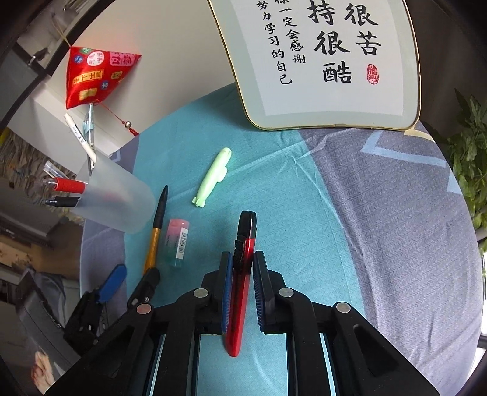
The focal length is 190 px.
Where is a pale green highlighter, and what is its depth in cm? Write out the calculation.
Location: (217, 172)
Opposite edges: (198, 206), (230, 149)
Apparent size = sqrt((230 - 198)^2 + (206 - 149)^2) = 65 px
Physical size ≈ 6.7 cm
Depth = focal length * physical size / apparent size = 190 * 6.7 / 65 = 19.6 cm
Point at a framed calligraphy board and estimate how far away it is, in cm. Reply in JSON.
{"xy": [310, 63], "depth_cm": 12.4}
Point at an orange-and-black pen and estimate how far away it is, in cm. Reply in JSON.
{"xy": [161, 206], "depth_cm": 20.2}
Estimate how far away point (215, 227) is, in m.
0.175
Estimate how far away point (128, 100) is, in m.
0.413
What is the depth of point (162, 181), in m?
0.229
